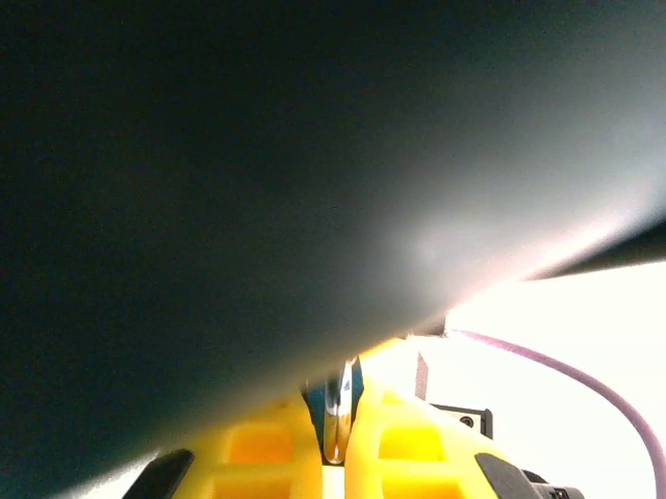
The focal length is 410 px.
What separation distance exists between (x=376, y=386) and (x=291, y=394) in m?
0.019

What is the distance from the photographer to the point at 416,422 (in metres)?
0.071

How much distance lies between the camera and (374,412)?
75 mm

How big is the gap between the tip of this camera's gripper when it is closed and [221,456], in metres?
0.037

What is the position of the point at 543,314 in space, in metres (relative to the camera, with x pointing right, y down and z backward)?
(0.359, 0.107, -0.677)

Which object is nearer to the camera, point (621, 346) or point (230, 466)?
point (230, 466)

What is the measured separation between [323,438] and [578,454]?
2.296 ft

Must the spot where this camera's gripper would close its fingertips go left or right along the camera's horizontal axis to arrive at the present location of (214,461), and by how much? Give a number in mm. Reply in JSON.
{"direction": "left", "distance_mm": 18}

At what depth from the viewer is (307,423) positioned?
71mm

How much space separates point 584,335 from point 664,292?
0.145 metres

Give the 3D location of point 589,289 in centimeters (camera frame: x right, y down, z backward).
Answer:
(43.7, 6.5, -67.7)

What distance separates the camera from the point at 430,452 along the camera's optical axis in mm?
67

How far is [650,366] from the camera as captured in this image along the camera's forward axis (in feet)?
2.017

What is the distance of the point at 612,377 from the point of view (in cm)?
62.0

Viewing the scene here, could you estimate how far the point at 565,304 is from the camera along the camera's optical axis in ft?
2.219

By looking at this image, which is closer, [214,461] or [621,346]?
[214,461]

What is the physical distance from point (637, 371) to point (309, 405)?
0.734 m

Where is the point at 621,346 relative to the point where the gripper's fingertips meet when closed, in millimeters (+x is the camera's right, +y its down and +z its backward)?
(459, 116, -541)

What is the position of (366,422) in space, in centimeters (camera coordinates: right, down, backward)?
(0.7, 3.0, -7.1)

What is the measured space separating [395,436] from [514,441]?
0.664 meters

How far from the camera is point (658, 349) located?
2.039ft

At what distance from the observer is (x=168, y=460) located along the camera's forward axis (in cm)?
6.0

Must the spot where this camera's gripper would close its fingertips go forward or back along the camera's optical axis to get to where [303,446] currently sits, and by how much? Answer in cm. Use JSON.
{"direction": "back", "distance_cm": 2.9}

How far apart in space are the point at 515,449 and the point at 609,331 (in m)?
0.241

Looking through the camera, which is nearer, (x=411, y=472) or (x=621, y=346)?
(x=411, y=472)
